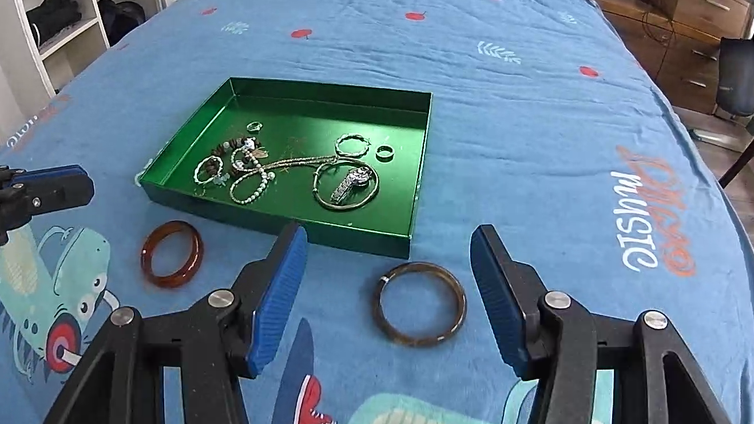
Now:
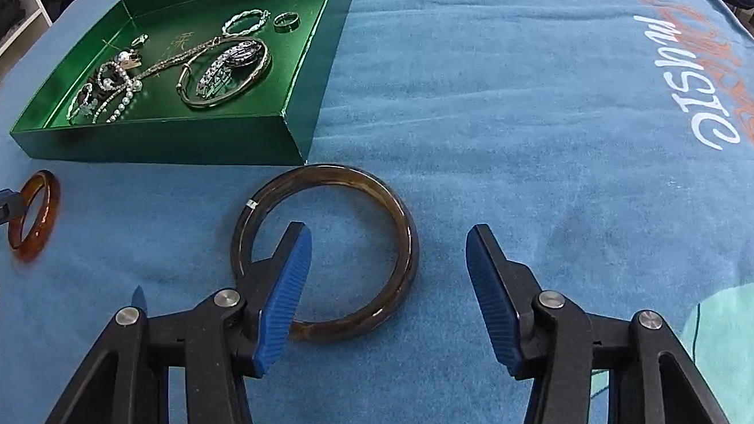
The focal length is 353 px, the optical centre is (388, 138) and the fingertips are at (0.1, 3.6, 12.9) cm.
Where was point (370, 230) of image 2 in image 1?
[442, 298]
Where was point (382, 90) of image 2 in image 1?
[450, 219]
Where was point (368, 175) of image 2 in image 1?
[446, 271]
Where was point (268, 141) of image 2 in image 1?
[394, 247]
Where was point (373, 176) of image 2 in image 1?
[449, 272]
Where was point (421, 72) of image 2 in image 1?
[473, 211]
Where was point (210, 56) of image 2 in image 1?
[334, 170]
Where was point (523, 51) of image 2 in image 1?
[534, 203]
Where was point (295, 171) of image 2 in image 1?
[407, 264]
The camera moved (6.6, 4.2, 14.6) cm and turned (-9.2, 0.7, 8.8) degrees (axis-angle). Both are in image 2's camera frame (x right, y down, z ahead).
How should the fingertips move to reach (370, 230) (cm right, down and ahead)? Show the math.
Same point in image 1: (442, 298)
Lens distortion: too large to triangulate
Depth ≈ 13.9 cm
Right of the camera = (x − centre x) × depth ÷ focal length = (370 − 388) × 13.9 ÷ 353 = -0.7 cm
Down from the camera = (y − centre y) × depth ÷ focal length = (230 − 138) × 13.9 ÷ 353 = 3.6 cm
Offset = (right, down, depth) − fingertips = (-0.7, 3.6, 13.9) − (0.1, 3.6, 12.9) = (-0.8, 0.0, 1.0) cm
Is that point where the fingertips would close? maybe
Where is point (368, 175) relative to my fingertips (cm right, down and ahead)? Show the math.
Same point in image 1: (446, 271)
Lens distortion: too large to triangulate
Depth ≈ 14.7 cm
Right of the camera = (x − centre x) × depth ÷ focal length = (368 − 388) × 14.7 ÷ 353 = -0.8 cm
Down from the camera = (y − centre y) × depth ÷ focal length = (175 − 138) × 14.7 ÷ 353 = 1.5 cm
Offset = (right, down, depth) − fingertips = (-0.8, 1.5, 14.7) − (0.1, 3.6, 12.9) = (-0.9, -2.1, 1.8) cm
Is that point where the fingertips would close? no
